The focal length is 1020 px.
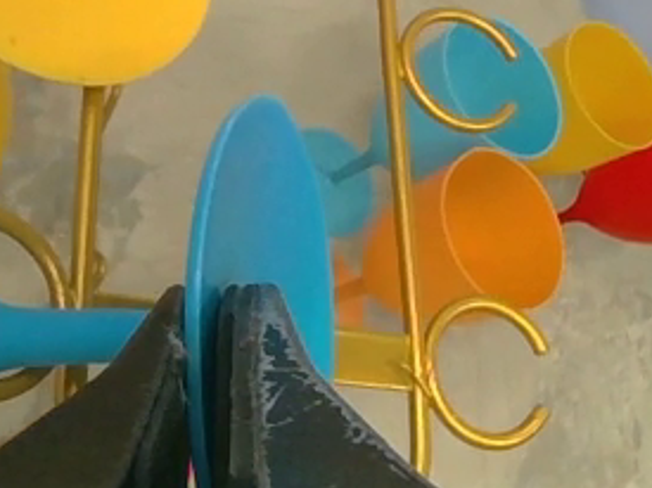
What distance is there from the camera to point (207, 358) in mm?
121

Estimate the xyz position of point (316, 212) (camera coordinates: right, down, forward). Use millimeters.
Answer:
(-2, -6, 190)

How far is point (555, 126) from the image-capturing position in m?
0.561

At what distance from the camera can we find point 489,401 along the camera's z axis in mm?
705

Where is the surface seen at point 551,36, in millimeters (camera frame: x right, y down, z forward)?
(192, -178, 865)

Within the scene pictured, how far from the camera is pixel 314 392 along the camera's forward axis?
0.104 m

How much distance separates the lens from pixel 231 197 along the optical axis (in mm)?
152

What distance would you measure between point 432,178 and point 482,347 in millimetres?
235

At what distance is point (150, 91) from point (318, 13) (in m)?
0.160

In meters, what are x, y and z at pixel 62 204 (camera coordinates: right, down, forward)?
(-0.146, -0.022, 0.559)

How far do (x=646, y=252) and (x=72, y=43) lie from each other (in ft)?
2.396

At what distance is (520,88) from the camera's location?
1.897ft

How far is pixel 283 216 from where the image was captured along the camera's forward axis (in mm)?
174

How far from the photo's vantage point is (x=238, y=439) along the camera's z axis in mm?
92

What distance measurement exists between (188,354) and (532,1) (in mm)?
801

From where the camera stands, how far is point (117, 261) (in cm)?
57.1

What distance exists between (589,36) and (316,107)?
0.606ft
